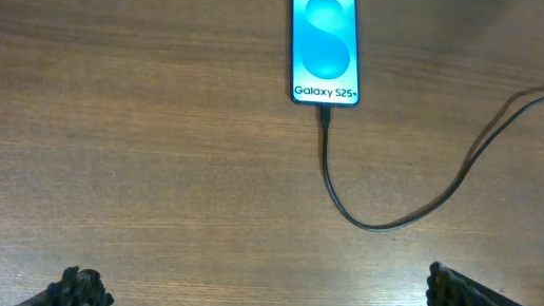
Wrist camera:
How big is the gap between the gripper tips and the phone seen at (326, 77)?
12.2 inches

